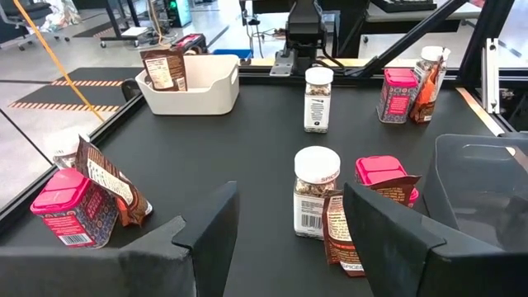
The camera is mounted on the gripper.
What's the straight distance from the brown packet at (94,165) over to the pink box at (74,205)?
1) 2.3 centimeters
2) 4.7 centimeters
2
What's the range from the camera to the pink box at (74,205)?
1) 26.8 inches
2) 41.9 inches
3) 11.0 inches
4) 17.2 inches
3
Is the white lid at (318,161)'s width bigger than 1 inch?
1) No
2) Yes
2
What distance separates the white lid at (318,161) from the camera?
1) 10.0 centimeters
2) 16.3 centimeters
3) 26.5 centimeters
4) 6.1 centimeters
3
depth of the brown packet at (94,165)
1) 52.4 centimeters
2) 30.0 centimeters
2
